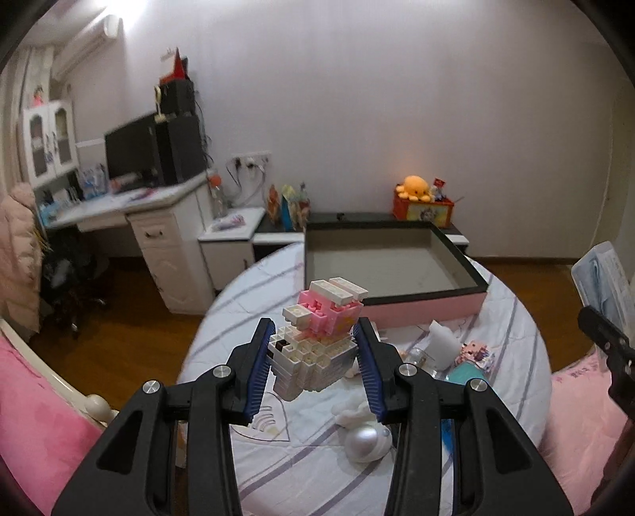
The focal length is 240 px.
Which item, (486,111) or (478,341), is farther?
(486,111)

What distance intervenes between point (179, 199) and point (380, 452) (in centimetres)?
119.1

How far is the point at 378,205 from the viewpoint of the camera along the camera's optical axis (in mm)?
1456

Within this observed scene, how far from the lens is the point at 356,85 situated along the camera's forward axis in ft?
3.519

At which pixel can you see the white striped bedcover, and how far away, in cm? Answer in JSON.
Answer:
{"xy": [277, 460], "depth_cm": 17.8}

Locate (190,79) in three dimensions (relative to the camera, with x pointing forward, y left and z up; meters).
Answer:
(1.038, 0.733, 1.103)

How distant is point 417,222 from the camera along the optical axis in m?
0.492

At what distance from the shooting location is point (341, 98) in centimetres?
112.4

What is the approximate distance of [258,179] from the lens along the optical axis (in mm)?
1397

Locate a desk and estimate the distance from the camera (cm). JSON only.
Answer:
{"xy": [166, 237], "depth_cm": 103.1}

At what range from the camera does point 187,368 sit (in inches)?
10.73

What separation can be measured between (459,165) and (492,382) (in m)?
1.477

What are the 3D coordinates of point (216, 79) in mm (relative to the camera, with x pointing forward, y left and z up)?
(1058, 553, 1058)

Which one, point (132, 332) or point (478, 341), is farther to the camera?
point (132, 332)

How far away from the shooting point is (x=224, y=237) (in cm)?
119.8

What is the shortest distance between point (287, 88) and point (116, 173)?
126.1 cm

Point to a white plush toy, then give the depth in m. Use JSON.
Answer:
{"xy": [365, 428], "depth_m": 0.176}

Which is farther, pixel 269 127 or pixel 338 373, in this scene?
pixel 269 127

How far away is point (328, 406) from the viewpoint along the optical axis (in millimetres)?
232

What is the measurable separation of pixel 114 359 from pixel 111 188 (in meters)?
1.286
